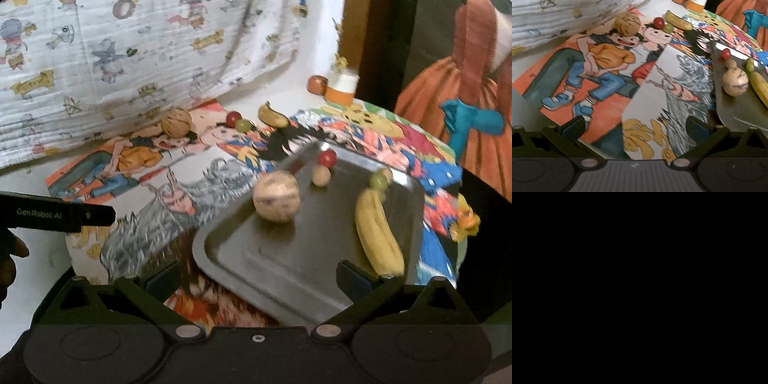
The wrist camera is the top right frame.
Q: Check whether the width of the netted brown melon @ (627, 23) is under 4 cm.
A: no
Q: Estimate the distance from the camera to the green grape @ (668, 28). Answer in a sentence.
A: The green grape @ (668, 28) sits 37.0 cm from the camera.
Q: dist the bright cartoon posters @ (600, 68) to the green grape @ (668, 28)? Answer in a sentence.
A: A string stretched from the bright cartoon posters @ (600, 68) to the green grape @ (668, 28) would measure 22.0 cm.
